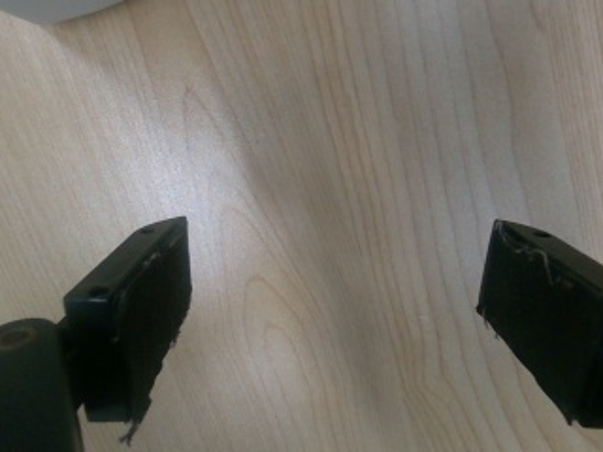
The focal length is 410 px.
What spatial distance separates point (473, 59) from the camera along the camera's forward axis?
150 mm

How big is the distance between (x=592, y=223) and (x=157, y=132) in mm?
174

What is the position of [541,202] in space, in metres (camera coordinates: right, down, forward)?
(0.095, -0.009, 0.162)

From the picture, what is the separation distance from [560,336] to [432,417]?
125 millimetres

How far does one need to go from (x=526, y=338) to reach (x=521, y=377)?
4.48 inches

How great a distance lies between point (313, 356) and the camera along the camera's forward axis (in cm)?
17.5

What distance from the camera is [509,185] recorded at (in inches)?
6.30

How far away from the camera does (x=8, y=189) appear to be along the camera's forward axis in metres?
0.157

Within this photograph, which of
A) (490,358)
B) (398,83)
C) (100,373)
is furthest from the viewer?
(490,358)

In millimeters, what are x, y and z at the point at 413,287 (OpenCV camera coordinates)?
(46, 25, 169)

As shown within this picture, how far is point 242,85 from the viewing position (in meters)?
0.150

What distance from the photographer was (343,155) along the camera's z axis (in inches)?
6.16

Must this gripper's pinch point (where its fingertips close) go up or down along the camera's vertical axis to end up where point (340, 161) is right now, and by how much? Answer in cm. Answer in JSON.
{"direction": "up", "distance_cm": 3.1}

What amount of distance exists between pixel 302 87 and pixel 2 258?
0.138 metres

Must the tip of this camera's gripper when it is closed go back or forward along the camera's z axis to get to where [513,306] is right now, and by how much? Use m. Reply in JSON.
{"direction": "back", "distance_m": 0.023}

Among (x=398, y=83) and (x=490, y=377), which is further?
(x=490, y=377)

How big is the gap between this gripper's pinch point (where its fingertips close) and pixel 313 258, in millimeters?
53

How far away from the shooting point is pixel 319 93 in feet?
0.496

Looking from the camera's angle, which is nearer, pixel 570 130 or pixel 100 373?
pixel 100 373

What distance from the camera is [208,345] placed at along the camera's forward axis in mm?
173

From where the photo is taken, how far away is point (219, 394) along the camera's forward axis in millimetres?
178

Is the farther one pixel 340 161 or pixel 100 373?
pixel 340 161

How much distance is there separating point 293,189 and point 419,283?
0.212 feet

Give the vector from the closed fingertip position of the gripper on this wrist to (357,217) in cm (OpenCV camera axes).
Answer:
(1.5, -1.0, 4.9)

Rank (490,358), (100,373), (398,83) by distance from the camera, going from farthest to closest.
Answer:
(490,358) → (398,83) → (100,373)

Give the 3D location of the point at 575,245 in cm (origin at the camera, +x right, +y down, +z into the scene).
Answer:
(11.1, 0.8, 16.6)
